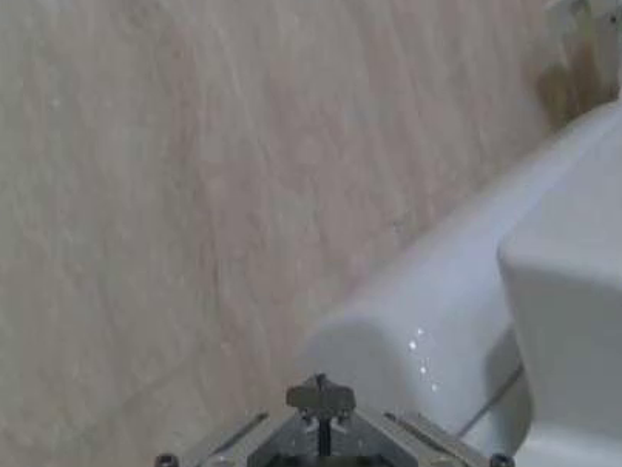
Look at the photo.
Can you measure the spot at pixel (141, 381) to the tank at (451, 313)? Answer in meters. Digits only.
0.21

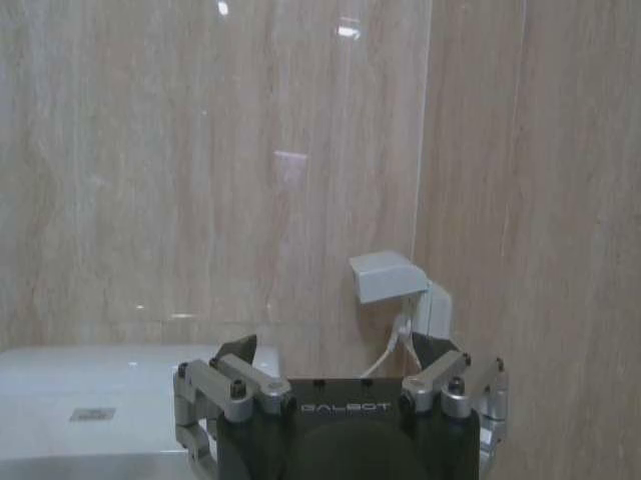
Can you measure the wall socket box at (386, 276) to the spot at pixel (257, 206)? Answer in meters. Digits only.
0.25

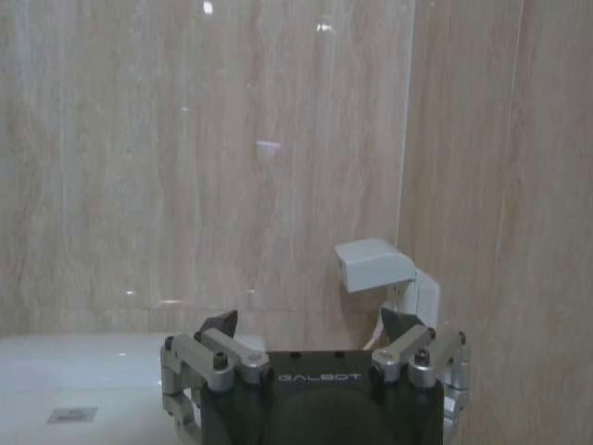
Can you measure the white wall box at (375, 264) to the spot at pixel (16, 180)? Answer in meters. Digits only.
0.60

